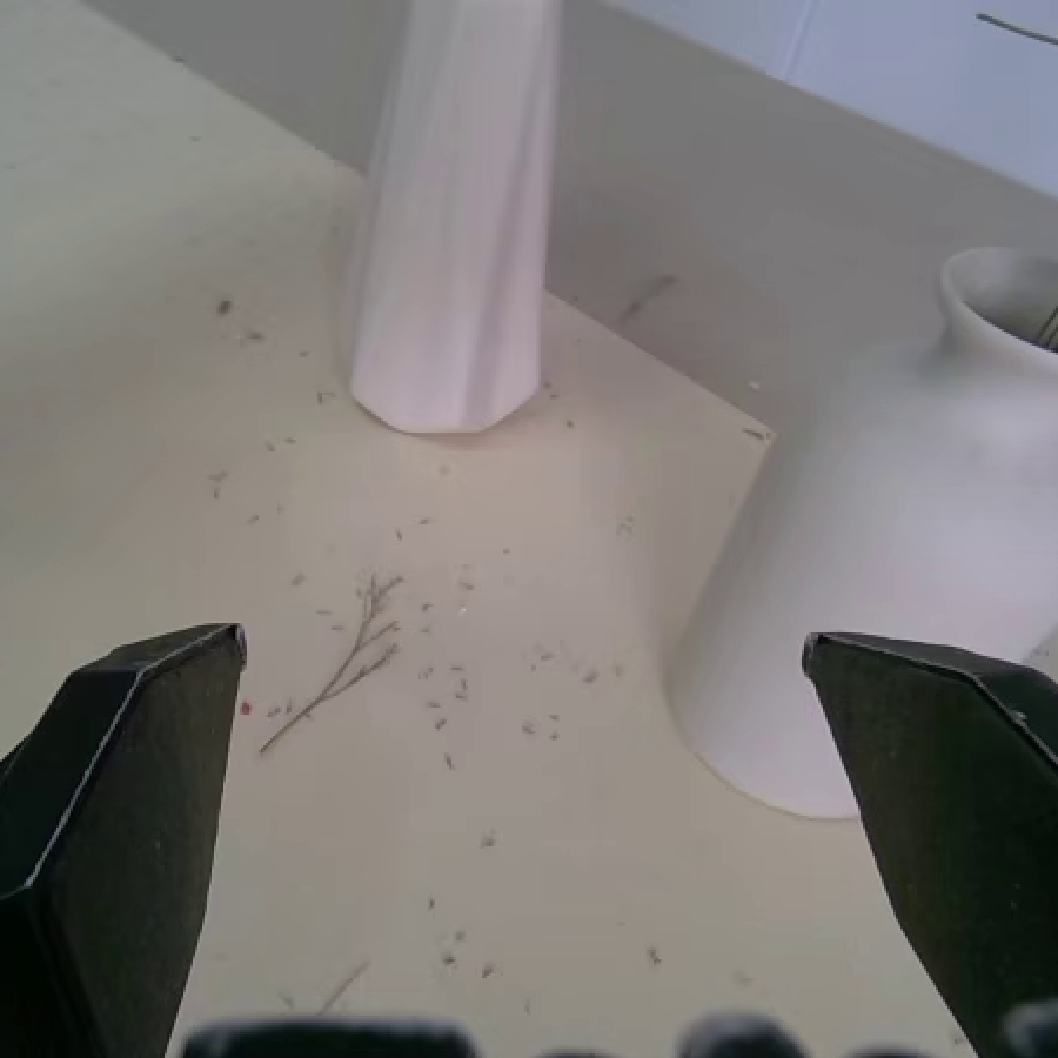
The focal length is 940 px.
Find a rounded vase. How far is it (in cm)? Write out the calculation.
Location: (889, 567)
Opposite edges: (803, 424), (1041, 644)
Span in pixels = sqrt((1041 - 803)^2 + (644 - 424)^2) = 324 px
Physical span ≈ 6.7 cm
Distance = focal length * physical span / span in pixels = 940 * 6.7 / 324 = 19.4 cm
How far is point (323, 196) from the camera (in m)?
0.452
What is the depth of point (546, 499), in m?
0.323
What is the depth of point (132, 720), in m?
0.073
